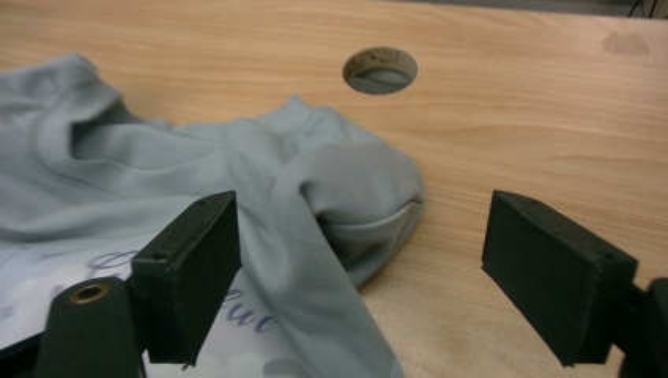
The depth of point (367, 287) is 0.151 meters.
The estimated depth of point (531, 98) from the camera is 0.198 meters.
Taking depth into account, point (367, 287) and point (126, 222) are 0.125 meters apart.
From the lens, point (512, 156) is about 0.178 meters away.
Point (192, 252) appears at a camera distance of 0.068 meters.
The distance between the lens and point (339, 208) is 0.139 meters.
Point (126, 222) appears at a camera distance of 0.174 meters.
